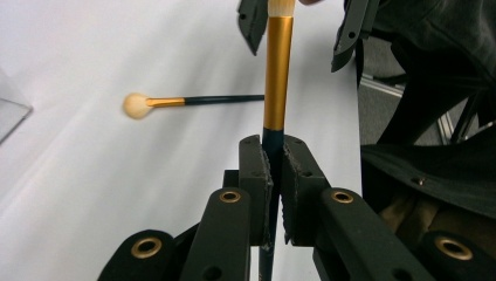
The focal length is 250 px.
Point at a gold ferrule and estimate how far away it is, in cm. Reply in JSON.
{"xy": [280, 28], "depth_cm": 7.9}
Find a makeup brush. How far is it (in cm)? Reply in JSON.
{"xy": [139, 103], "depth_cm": 23.7}
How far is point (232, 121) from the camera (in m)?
0.254
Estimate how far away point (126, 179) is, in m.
0.204
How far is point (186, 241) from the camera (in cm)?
6.4
